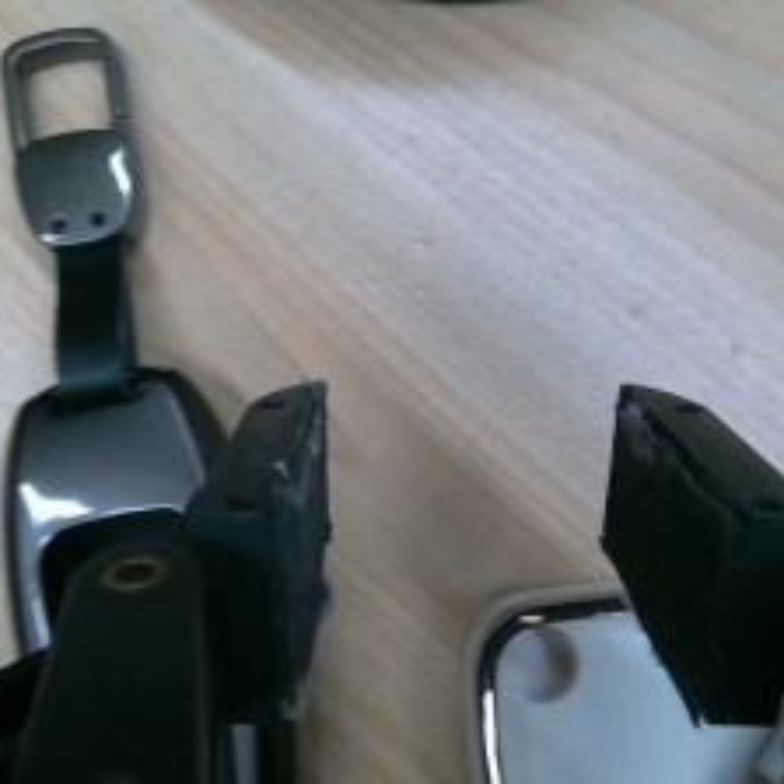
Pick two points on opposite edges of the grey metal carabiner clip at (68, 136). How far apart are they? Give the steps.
True span ≈ 2.1 cm
Endpoints: (16, 145), (126, 128)
Span in the image = √((126 - 16)² + (145 - 128)²) = 111 px
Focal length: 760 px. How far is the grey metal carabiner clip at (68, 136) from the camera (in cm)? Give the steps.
Depth = focal length · true span / span in the image = 760 · 2.1 / 111 = 14.4 cm
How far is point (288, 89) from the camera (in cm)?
14.3
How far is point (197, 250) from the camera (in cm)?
14.0
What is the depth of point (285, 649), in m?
0.075
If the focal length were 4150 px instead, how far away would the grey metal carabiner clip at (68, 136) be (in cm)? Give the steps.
Depth = focal length · true span / span in the image = 4150 · 2.1 / 111 = 78.5 cm
